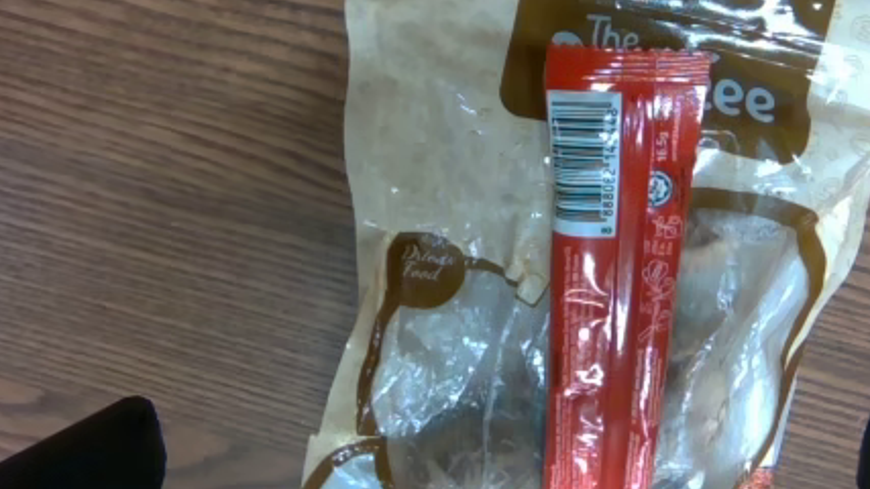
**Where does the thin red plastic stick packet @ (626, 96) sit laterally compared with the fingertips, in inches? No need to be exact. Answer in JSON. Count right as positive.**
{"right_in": 1}

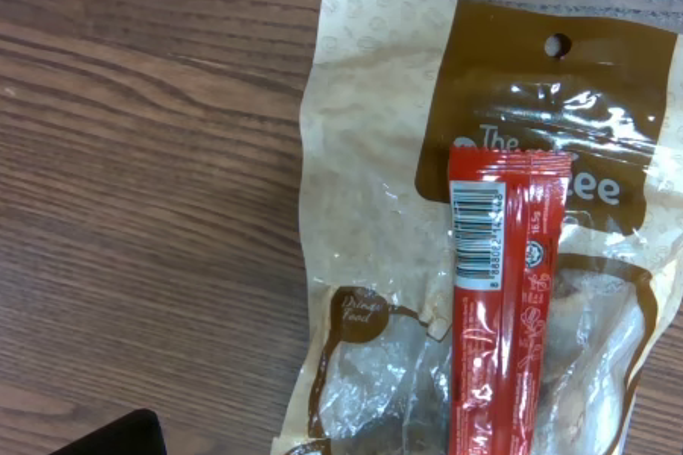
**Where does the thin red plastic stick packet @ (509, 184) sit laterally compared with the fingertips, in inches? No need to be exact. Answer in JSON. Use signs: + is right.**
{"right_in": 1}

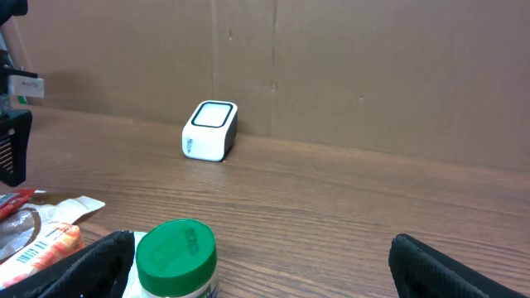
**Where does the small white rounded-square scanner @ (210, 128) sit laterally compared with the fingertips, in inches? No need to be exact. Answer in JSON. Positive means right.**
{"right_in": -4}

